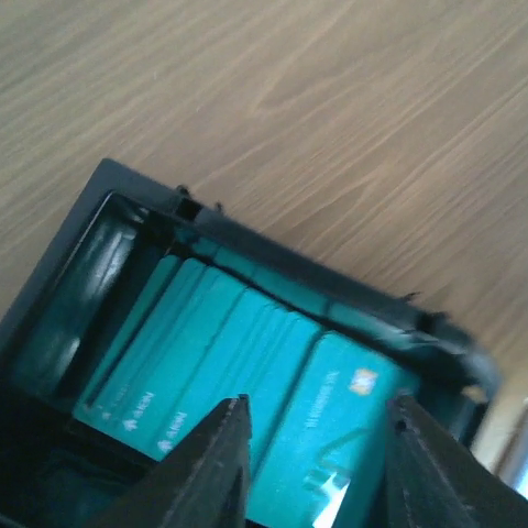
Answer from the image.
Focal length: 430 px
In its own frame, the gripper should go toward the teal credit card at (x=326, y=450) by 0.5cm to the right and 8.8cm down.
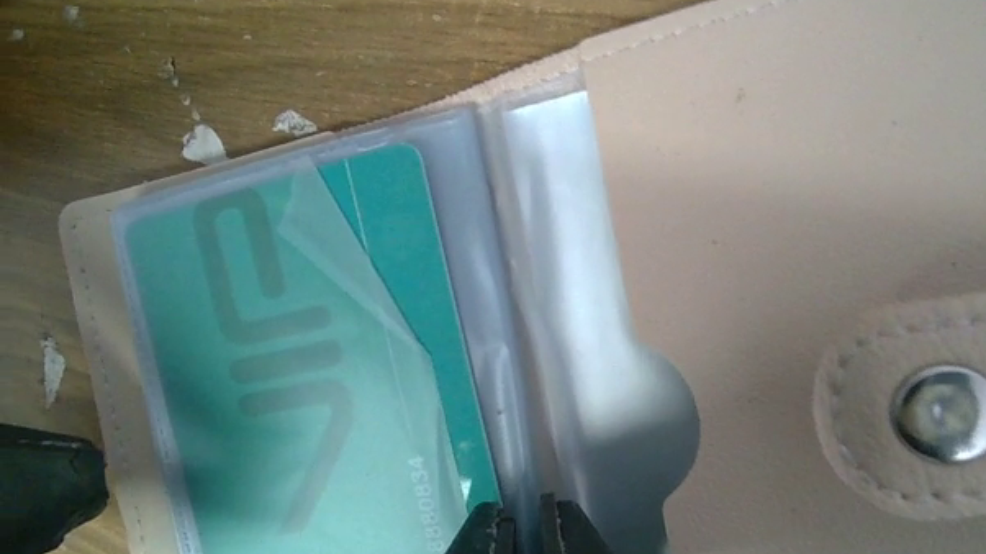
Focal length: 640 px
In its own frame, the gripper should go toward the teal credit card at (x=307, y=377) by 3.5cm to the left and 1.9cm up.
